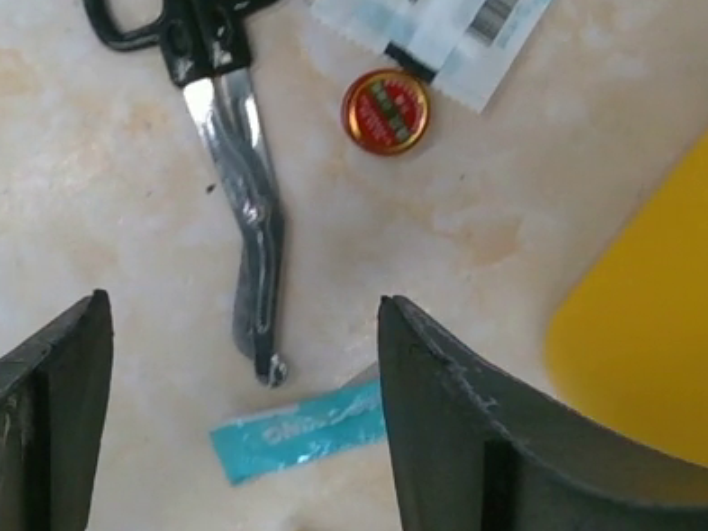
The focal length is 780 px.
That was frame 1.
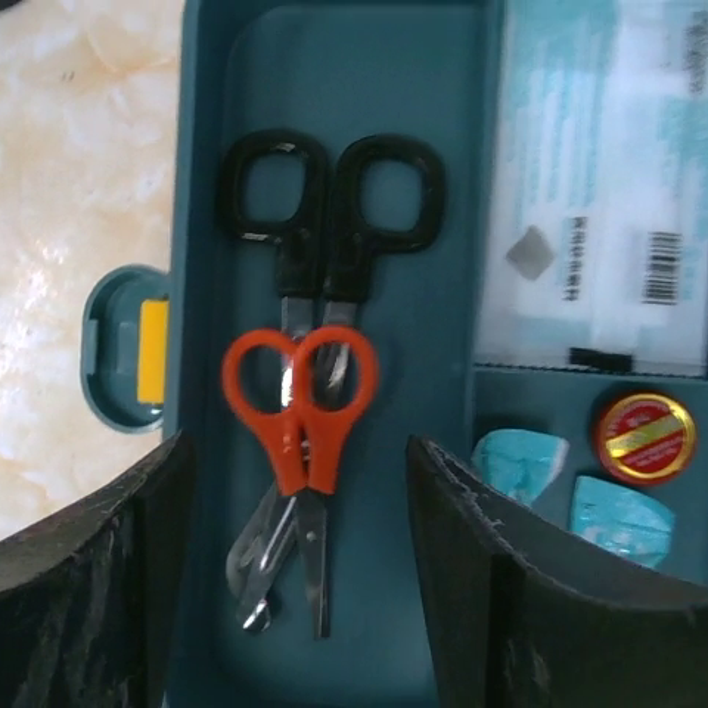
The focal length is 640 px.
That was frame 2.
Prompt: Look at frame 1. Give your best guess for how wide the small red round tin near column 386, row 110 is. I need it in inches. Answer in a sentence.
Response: Measured across, the small red round tin near column 386, row 110 comes to 1.0in.

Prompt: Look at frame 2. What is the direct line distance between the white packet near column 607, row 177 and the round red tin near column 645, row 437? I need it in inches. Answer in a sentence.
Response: The actual distance between the white packet near column 607, row 177 and the round red tin near column 645, row 437 is close to 2.8in.

